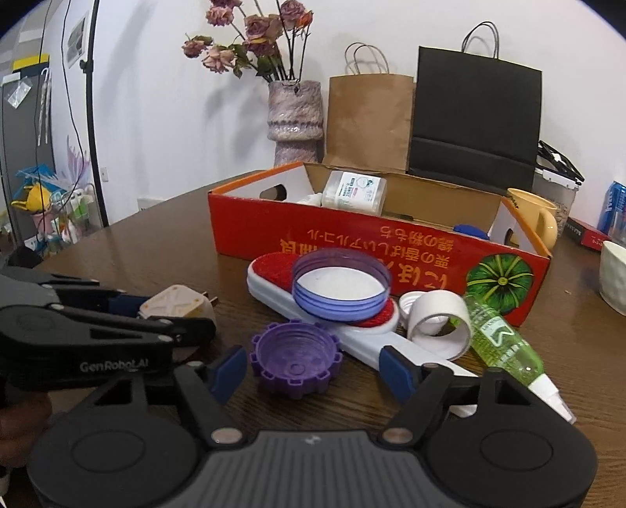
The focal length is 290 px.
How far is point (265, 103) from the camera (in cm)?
70.7
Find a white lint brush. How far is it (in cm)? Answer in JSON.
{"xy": [274, 292], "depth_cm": 21.5}
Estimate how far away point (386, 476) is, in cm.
4.3
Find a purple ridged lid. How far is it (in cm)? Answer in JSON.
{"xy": [298, 362], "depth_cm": 16.7}
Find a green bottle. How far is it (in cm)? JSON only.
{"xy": [504, 344], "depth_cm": 16.0}
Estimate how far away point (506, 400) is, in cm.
7.2
